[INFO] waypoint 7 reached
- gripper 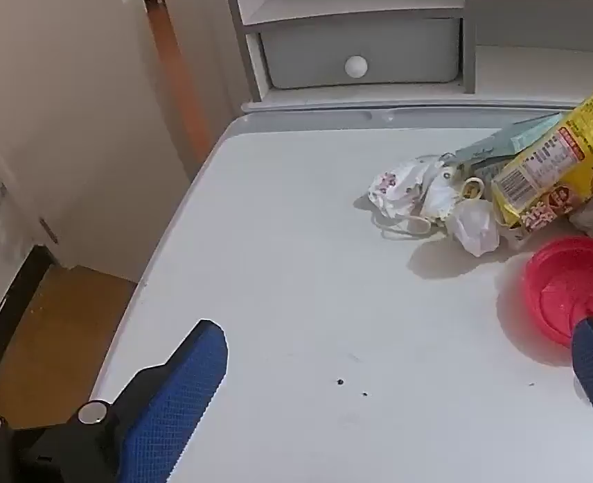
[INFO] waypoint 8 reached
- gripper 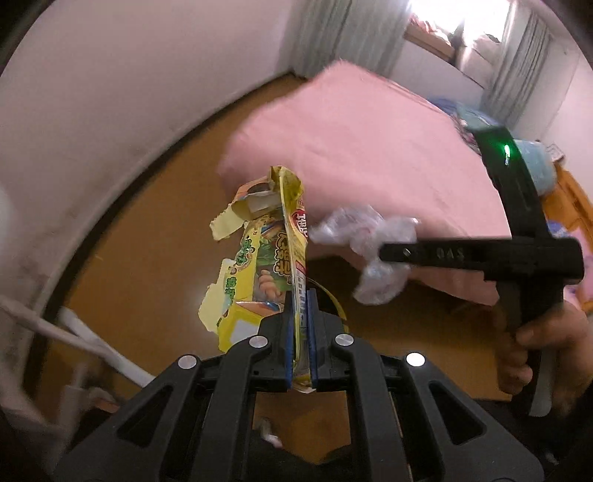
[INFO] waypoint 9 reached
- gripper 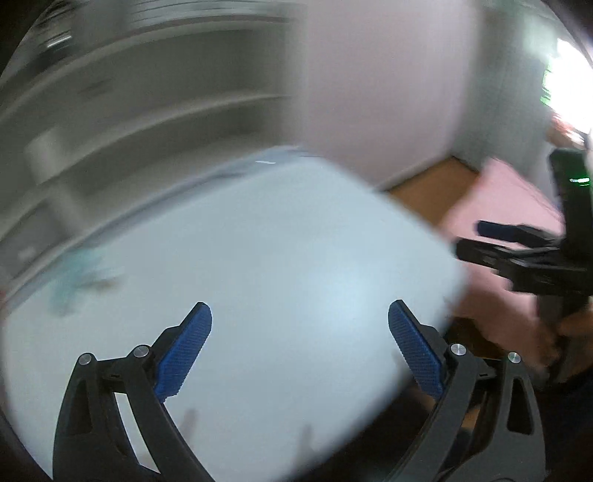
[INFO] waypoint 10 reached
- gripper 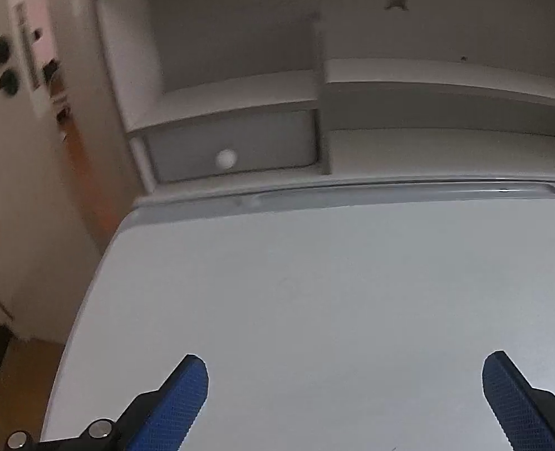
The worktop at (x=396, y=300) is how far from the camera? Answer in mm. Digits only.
269
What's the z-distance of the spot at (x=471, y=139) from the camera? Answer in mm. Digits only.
484
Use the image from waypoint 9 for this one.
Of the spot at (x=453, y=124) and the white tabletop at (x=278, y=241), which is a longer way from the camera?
spot at (x=453, y=124)
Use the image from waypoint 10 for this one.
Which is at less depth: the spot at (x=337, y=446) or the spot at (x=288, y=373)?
spot at (x=337, y=446)
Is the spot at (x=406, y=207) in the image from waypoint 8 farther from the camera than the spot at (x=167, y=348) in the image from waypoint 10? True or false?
True.
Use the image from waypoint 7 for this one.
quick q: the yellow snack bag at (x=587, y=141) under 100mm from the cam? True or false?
False.
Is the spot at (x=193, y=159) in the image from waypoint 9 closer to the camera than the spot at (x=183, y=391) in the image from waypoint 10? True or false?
False.
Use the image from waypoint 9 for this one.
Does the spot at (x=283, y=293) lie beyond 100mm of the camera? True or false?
True.
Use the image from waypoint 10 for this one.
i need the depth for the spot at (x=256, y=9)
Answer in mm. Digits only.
427
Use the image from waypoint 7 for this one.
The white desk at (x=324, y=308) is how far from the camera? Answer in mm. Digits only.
284
